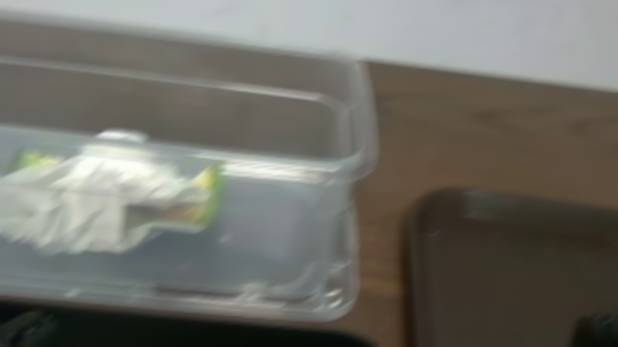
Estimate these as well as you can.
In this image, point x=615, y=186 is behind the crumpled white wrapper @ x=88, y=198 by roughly 18.3 cm.
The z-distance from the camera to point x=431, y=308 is 32.2 cm.
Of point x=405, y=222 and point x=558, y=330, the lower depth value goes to point x=558, y=330.
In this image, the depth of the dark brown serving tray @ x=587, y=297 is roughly 34.4 cm.
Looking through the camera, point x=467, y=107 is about 54.6 cm away.
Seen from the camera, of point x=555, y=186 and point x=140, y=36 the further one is point x=555, y=186.
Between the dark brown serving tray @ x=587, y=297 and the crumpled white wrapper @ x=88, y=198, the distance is 29.4 cm.
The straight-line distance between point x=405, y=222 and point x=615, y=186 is 20.6 cm.
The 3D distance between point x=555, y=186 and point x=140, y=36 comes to 33.3 cm.
